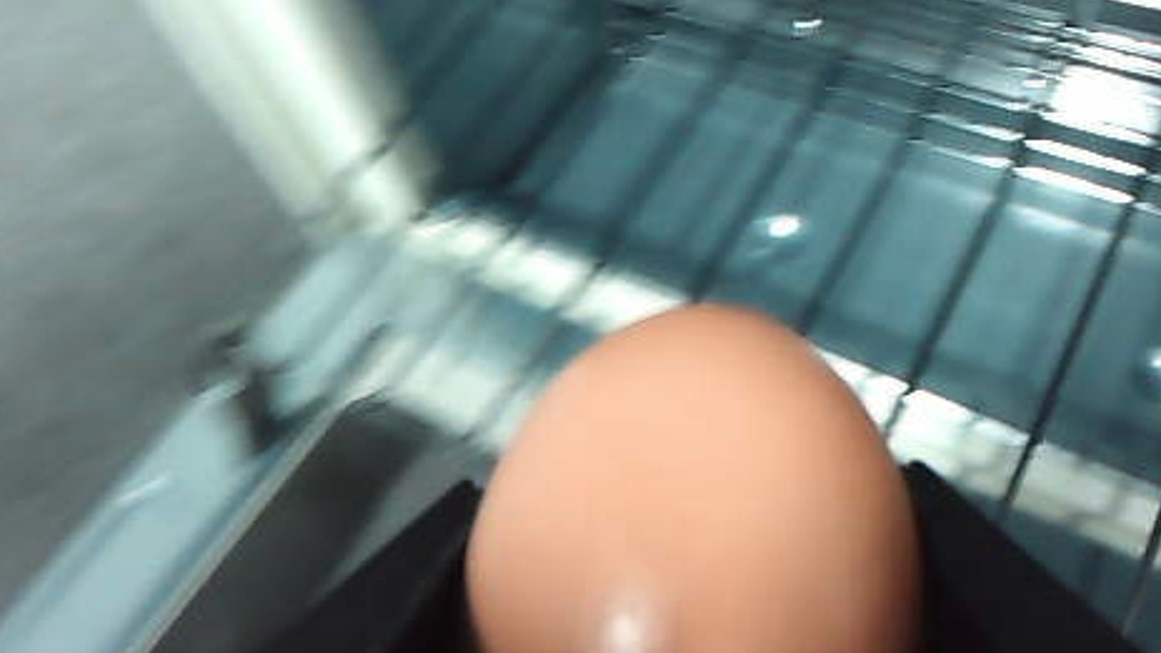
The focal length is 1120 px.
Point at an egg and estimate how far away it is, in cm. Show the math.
Pixel: (696, 576)
Opposite edges: (466, 572), (917, 572)
Size in pixels = 917 - 466 = 451 px
Real size ≈ 3.9 cm
Depth = focal length · real size / size in pixels = 1120 · 3.9 / 451 = 9.7 cm
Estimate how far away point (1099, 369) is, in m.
0.261
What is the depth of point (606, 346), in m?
0.110
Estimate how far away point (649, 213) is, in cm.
31.2
